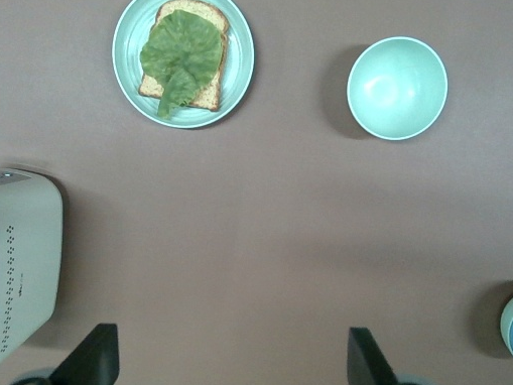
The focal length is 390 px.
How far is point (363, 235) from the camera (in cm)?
61.5
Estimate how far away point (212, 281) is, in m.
0.629
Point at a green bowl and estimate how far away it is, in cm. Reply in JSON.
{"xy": [397, 85], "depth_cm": 56.5}
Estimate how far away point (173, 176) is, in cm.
60.1
